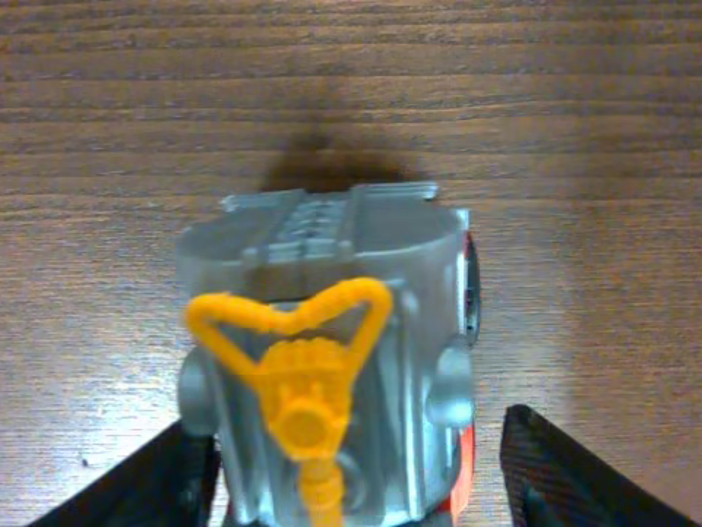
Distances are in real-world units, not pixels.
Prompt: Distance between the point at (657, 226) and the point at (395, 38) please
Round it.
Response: ~9 centimeters

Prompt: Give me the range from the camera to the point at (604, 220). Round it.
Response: ~13 centimeters

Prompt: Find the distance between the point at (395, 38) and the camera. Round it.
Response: ~12 centimeters

